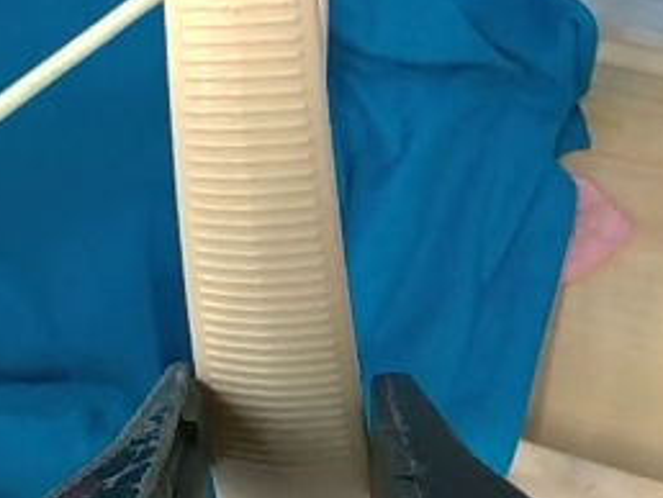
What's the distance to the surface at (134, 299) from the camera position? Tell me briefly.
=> The surface at (134, 299) sits about 15.9 in away.
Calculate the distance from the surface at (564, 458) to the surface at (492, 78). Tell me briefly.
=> About 7.9 in, straight-line.
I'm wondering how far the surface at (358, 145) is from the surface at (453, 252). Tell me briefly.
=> It's about 2.9 in.
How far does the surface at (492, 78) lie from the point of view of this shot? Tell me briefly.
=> Around 21.0 in.
